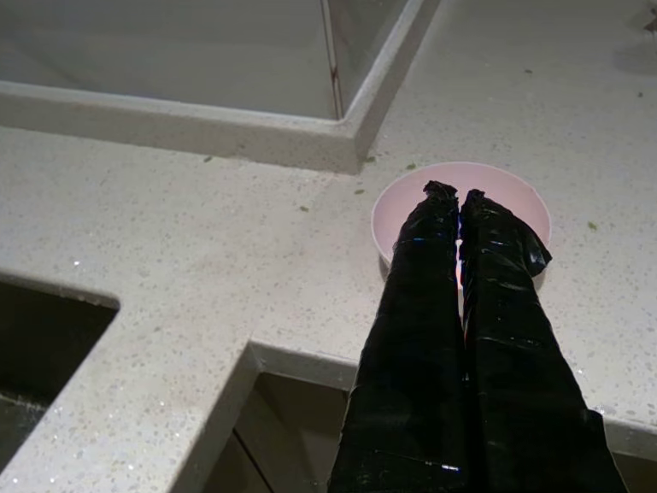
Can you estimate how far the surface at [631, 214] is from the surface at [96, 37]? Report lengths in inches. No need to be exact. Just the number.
18

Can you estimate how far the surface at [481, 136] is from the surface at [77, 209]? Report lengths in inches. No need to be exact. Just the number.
14

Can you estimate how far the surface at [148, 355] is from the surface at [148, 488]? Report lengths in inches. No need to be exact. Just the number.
4

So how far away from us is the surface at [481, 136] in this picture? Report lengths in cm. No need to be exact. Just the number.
52

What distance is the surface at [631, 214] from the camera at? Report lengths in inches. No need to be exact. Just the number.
17

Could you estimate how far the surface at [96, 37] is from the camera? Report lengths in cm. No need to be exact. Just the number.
51

